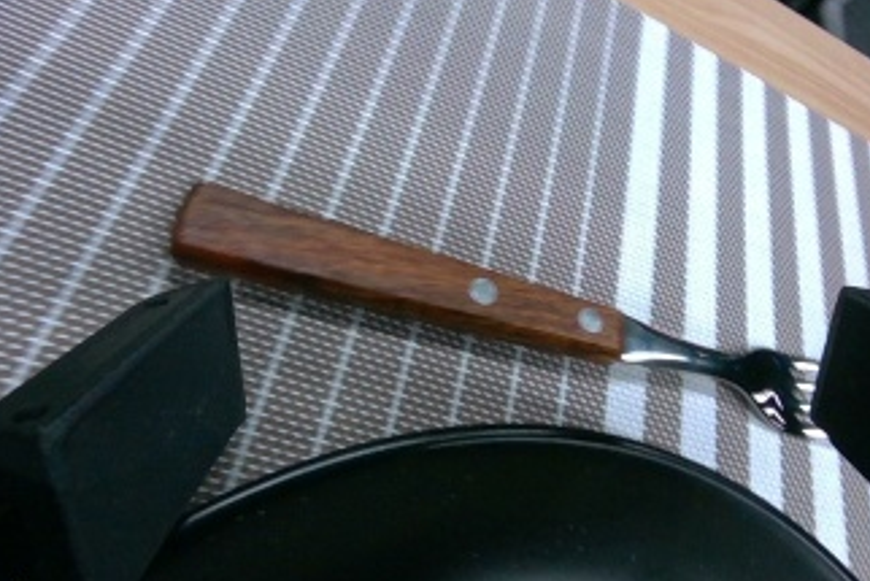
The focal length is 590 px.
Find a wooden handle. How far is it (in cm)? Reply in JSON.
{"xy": [247, 239], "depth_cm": 11.4}
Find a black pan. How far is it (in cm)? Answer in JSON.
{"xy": [471, 517], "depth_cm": 8.5}
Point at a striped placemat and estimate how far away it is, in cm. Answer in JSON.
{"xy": [447, 101], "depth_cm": 15.7}
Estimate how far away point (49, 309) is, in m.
0.104
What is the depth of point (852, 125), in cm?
23.6
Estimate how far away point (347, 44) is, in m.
0.150
